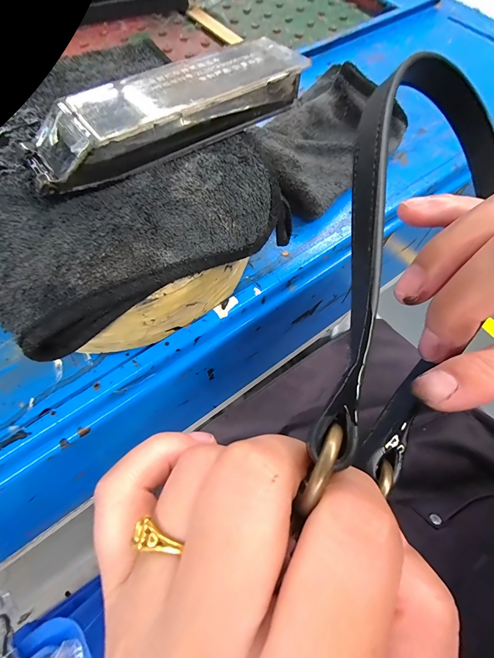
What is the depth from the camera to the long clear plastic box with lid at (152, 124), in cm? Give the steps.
Edge pixels: (28, 156), (308, 66)
True span across the view ≈ 14.5 cm
Span in pixels = √((308 - 28)² + (156 - 66)²) = 294 px
Focal length ≈ 310 px
Depth = focal length × true span / span in pixels = 310 × 14.5 / 294 = 15.3 cm
